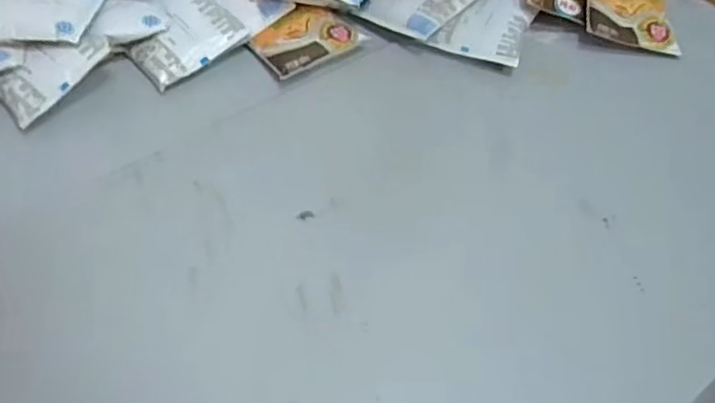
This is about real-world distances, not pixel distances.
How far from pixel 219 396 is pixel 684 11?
0.629 metres

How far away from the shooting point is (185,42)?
599mm

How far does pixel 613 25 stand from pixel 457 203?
27.6 centimetres

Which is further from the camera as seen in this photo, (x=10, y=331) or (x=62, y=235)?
(x=62, y=235)

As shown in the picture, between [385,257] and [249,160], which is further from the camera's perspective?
[249,160]

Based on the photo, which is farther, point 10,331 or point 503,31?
point 503,31

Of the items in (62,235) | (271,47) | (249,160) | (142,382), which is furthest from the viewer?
(271,47)

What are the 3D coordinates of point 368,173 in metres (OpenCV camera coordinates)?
(0.010, -0.024, 0.527)

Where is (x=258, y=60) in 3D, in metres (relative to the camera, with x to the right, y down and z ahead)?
(-0.091, -0.132, 0.596)

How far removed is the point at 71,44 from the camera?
1.832 feet

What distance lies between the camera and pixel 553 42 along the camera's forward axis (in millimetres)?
643

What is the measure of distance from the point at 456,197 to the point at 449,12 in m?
0.209

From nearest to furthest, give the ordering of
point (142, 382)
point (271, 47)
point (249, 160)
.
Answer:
1. point (142, 382)
2. point (249, 160)
3. point (271, 47)

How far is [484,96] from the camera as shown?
593mm

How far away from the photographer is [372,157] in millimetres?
539

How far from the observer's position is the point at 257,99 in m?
0.577

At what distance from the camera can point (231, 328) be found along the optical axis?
44.1 centimetres

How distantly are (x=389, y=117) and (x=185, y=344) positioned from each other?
0.263 metres

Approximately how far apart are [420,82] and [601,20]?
0.200m

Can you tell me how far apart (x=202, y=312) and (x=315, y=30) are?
29.4cm

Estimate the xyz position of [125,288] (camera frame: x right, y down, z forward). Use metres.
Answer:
(-0.161, 0.060, 0.455)

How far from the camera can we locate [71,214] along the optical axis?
0.483 metres

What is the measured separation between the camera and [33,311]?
0.433m
